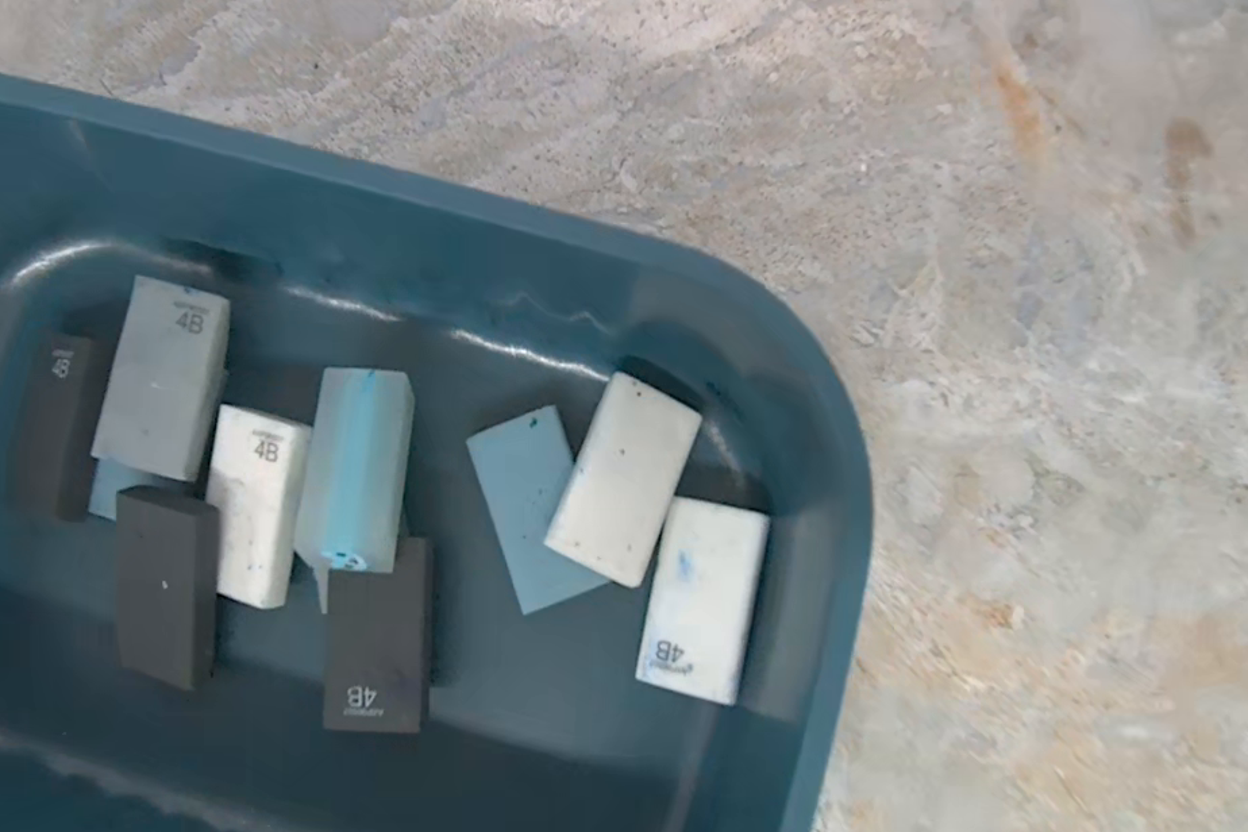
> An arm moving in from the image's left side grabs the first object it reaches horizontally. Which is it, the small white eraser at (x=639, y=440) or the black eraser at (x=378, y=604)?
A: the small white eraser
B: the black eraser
B
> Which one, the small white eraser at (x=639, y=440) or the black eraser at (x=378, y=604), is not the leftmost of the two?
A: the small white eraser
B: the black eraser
A
